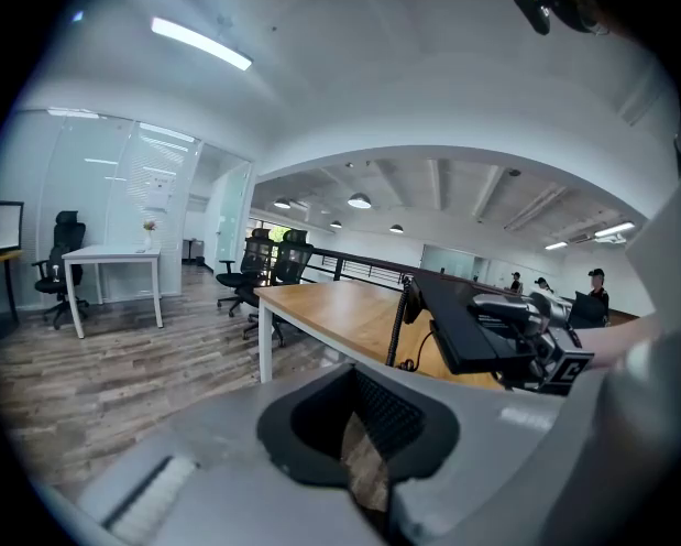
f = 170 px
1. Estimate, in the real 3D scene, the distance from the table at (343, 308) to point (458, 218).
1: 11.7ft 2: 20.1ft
2
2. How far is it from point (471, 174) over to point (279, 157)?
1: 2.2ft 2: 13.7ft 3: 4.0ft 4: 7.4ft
2
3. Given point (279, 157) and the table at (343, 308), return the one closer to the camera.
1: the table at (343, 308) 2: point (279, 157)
1
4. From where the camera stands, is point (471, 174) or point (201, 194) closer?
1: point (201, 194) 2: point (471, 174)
2
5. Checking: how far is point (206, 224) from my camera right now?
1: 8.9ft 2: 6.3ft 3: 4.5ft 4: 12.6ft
4
